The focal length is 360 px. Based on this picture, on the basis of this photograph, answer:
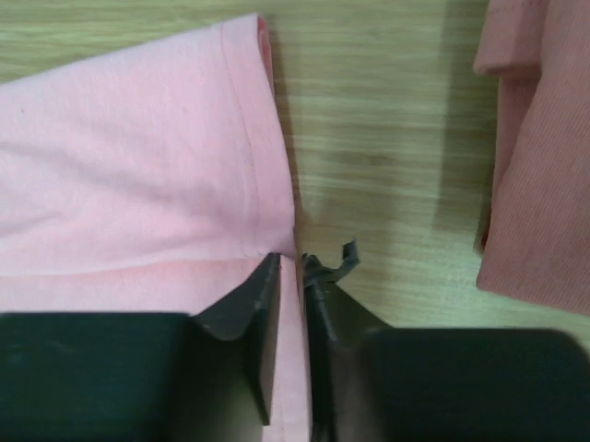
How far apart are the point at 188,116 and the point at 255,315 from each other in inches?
4.85

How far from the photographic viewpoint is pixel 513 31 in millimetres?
100

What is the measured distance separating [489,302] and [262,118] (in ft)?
0.419

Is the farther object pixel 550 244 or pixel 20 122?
pixel 20 122

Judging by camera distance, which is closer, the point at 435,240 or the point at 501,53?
the point at 501,53

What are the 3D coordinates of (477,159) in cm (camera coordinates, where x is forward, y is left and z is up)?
(14.7, -7.4, 2.5)

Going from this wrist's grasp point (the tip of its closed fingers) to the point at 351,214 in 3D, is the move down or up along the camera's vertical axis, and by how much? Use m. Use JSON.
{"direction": "up", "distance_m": 0.021}

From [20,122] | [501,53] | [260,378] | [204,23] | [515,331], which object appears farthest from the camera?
[20,122]

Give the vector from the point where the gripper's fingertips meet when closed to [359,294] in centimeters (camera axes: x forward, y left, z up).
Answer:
(1.7, -3.2, -1.6)

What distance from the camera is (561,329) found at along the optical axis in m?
0.146

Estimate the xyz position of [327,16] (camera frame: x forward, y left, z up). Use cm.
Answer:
(15.5, -1.4, 8.9)

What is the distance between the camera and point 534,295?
104 mm

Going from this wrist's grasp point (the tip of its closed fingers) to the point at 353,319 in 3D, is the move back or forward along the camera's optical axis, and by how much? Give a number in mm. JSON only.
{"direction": "back", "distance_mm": 67}

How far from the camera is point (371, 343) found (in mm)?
37

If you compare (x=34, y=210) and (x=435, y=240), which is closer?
(x=435, y=240)

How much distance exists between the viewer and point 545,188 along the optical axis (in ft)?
0.308

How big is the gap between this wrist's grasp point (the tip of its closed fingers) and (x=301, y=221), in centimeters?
2.7

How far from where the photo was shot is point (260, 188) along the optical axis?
171 mm

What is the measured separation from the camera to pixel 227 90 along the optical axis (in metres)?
0.167

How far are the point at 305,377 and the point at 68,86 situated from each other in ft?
0.638

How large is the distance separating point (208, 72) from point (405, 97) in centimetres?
9.0

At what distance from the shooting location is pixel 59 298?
0.724 ft

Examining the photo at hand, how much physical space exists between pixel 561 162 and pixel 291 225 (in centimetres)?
10.6

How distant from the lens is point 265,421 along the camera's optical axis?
0.095 metres

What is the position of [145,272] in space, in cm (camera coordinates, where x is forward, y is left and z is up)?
(20.2, 8.5, -2.9)

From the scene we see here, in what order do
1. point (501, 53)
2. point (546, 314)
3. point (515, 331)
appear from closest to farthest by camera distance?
point (515, 331), point (501, 53), point (546, 314)

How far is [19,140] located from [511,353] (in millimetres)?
251
